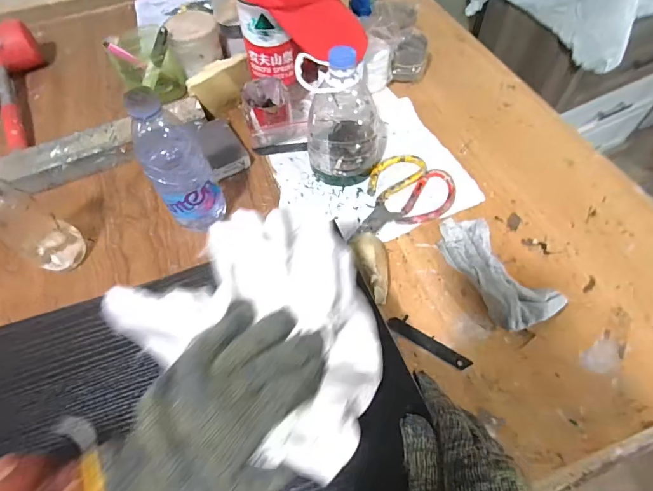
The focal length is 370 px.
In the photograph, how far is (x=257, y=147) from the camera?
589mm

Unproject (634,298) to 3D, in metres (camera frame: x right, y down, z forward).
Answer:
(0.366, 0.063, 0.445)

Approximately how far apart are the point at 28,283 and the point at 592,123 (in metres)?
1.703

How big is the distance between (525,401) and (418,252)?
20.0 centimetres

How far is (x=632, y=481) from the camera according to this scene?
1023 mm

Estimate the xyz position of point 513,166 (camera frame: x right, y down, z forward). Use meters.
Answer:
(0.276, -0.116, 0.552)

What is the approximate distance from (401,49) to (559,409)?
1.826 ft

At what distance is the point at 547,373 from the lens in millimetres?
400

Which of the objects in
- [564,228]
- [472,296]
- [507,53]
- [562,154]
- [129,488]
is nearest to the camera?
[129,488]

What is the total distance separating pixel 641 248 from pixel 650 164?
1.810 metres

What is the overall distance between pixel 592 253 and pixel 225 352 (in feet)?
1.530

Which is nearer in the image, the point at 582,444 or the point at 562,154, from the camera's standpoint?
the point at 582,444

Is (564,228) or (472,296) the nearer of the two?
(472,296)

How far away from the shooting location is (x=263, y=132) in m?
0.567

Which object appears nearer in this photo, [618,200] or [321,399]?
[321,399]

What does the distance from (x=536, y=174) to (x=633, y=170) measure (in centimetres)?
181.0

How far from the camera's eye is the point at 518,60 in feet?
3.981

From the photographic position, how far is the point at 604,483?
1.022m

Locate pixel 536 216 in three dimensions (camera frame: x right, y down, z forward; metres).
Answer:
(0.285, -0.039, 0.508)

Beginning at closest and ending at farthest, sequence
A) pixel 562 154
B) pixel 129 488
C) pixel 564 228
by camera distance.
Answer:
pixel 129 488 < pixel 564 228 < pixel 562 154

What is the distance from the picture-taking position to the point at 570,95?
113.1 centimetres

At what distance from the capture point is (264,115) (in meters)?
0.546

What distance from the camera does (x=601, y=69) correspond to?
38.18 inches
